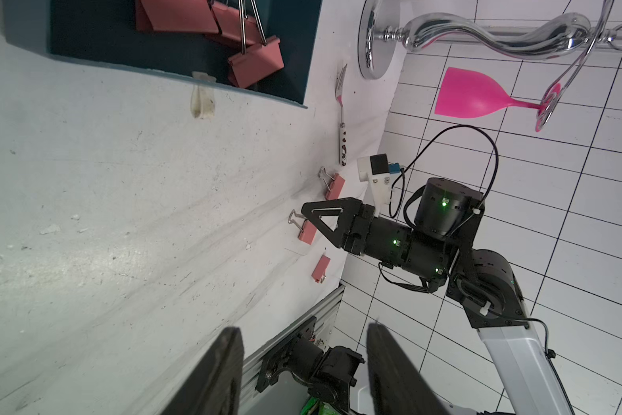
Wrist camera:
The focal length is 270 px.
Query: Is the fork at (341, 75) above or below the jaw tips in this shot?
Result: above
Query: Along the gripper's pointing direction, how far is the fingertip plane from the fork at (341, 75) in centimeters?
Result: 39.0
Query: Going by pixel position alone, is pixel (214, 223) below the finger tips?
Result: no
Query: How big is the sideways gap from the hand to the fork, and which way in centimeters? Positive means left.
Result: -7.1
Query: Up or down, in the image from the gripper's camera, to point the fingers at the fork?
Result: up
